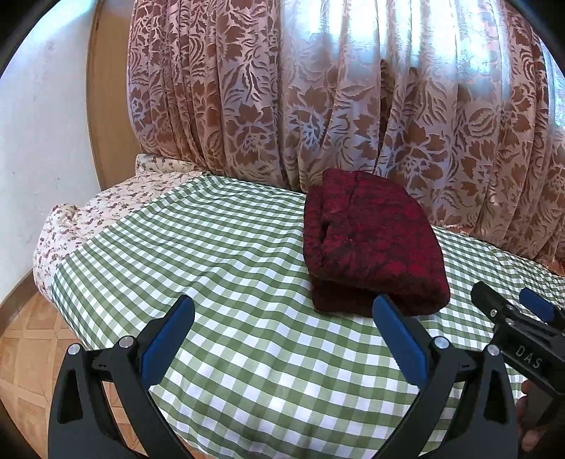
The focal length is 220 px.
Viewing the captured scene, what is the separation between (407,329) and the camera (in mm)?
73

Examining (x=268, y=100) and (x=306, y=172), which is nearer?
(x=268, y=100)

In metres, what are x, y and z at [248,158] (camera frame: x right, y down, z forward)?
(-0.092, -0.216, 0.569)

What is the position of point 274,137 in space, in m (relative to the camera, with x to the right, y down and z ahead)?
(-0.019, -0.248, 0.510)

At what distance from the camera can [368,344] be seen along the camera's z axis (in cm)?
21.8

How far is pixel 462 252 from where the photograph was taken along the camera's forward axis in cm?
36.9

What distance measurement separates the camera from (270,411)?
0.509ft

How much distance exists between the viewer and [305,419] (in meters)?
0.15

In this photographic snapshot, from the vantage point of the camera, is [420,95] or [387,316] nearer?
[387,316]

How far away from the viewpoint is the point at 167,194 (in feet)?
1.80

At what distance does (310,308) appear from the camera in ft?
0.86

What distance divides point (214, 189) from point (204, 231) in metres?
0.19

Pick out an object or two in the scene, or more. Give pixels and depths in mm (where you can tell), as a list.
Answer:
- brown floral curtain (352, 99): 363 mm
- dark red patterned garment (370, 239): 225 mm
- green checked cloth (229, 247): 375 mm
- flowered sheet (88, 215)

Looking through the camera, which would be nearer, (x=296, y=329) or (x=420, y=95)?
(x=296, y=329)

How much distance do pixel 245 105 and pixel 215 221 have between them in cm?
29.7

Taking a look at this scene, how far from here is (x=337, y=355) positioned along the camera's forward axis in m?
0.21

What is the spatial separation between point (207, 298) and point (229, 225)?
0.623 feet

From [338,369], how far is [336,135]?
0.45 m
